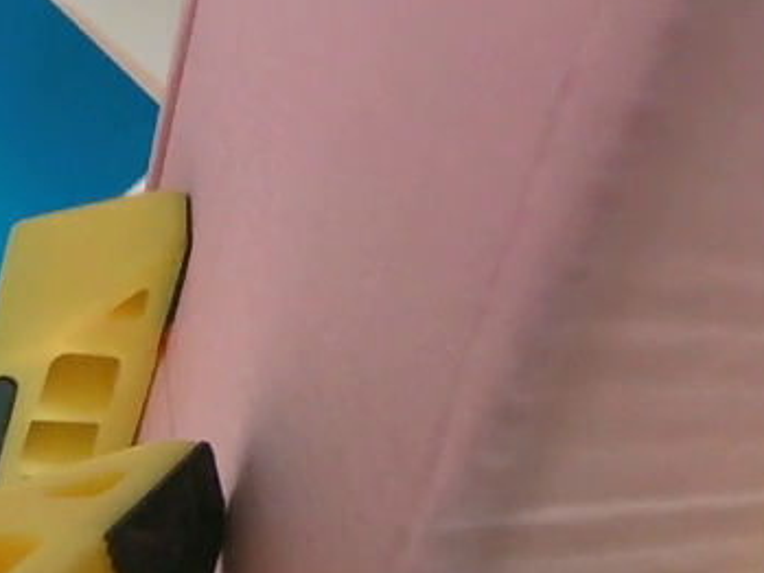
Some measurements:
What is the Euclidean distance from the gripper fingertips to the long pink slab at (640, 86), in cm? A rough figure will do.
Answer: 6 cm
